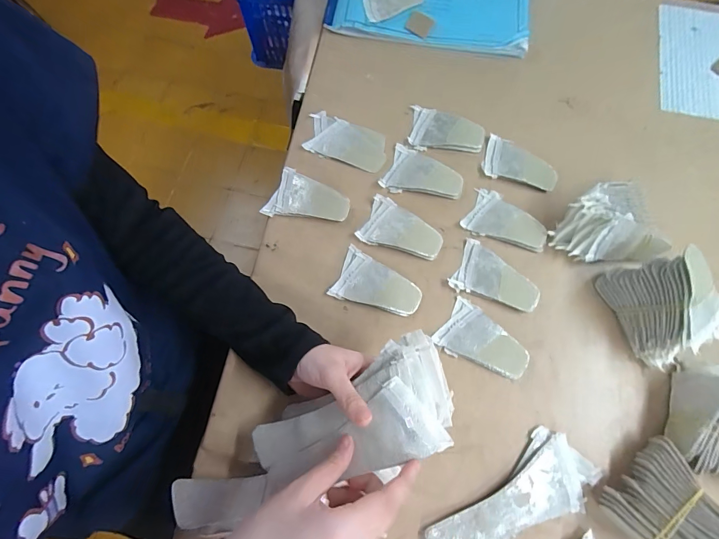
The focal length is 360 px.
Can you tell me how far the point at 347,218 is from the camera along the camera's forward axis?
0.444 meters

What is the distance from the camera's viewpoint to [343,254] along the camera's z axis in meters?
0.430

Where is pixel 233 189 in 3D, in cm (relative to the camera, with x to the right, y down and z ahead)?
(-42.1, -26.7, 121.4)

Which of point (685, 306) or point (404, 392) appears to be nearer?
point (404, 392)

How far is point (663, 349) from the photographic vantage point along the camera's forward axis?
369 mm

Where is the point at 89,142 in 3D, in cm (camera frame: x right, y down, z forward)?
(-22.1, -10.4, 29.7)

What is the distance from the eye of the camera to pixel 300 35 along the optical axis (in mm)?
557

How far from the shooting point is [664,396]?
14.89 inches

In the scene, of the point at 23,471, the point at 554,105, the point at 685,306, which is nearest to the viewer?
the point at 23,471

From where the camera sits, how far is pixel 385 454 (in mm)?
292

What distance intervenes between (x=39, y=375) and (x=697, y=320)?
571 mm

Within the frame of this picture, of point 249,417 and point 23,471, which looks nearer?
point 23,471

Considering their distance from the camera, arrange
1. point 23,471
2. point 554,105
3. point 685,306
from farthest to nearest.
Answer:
point 554,105 → point 685,306 → point 23,471

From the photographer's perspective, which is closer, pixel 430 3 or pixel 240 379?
pixel 240 379

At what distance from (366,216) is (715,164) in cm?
44.6

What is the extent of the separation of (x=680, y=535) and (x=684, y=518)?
0.55 inches

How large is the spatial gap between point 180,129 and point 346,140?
3.620 ft

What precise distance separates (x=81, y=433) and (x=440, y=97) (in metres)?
0.546

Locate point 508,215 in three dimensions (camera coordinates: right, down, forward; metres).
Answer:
(0.181, -0.066, 0.441)

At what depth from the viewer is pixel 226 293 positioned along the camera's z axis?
377mm

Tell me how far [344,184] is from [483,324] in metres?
0.236

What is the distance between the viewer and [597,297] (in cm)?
41.7

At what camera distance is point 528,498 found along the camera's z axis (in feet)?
1.138
